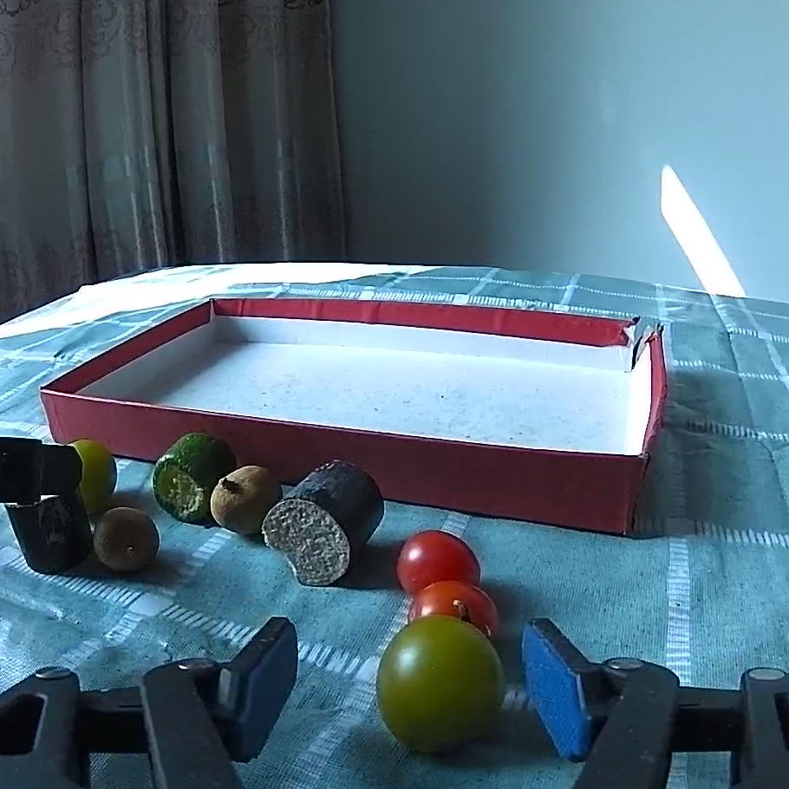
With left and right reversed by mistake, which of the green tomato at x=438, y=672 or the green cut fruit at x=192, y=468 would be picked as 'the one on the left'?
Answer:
the green tomato
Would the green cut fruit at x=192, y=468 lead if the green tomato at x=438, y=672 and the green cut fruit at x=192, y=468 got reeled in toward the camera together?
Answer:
no
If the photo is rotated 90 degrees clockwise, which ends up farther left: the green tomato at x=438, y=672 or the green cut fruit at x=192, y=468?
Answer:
the green tomato
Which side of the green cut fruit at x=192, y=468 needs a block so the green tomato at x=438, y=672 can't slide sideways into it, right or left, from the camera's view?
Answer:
right
